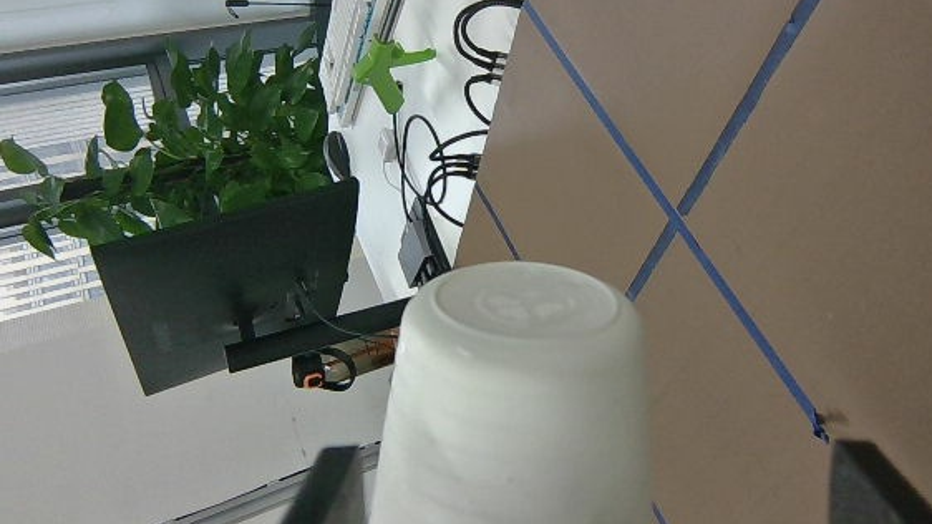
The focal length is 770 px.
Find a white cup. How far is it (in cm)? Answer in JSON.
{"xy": [514, 471], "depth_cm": 16.0}
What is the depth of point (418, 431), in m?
0.168
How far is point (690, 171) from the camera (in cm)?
50.3
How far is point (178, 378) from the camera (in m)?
1.200
